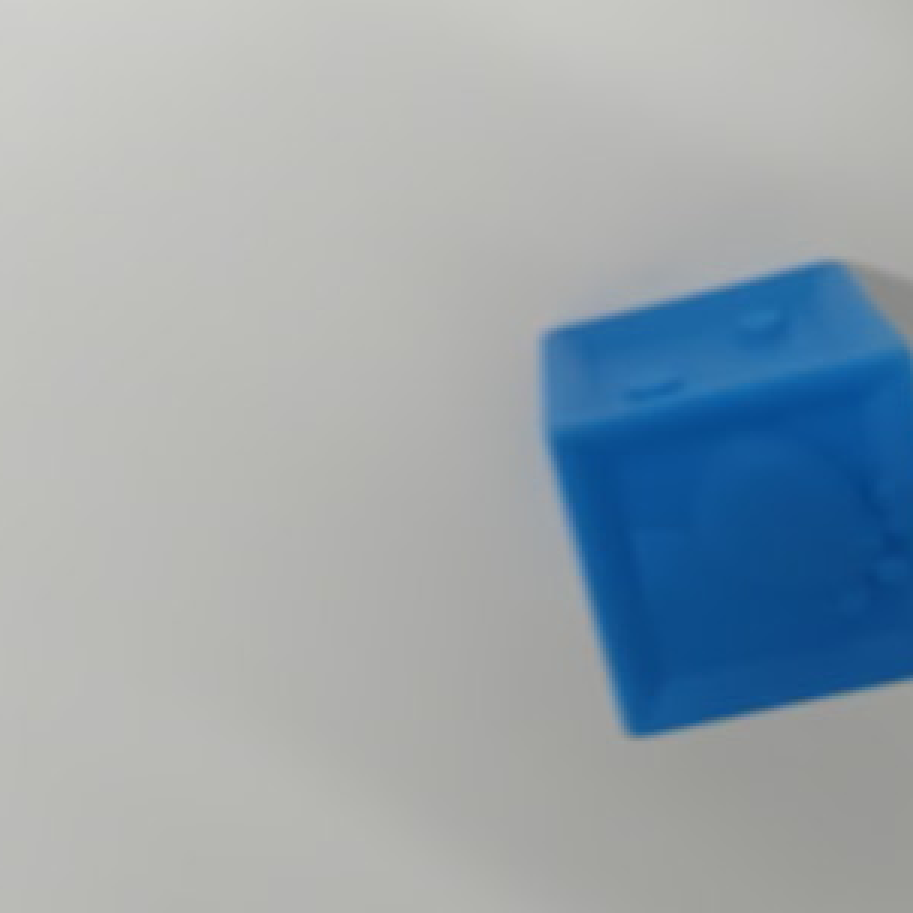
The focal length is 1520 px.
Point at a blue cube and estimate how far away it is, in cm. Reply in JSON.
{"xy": [739, 441], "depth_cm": 22.3}
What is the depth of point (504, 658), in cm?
28.8
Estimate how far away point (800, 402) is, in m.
0.221
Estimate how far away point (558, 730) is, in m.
0.292
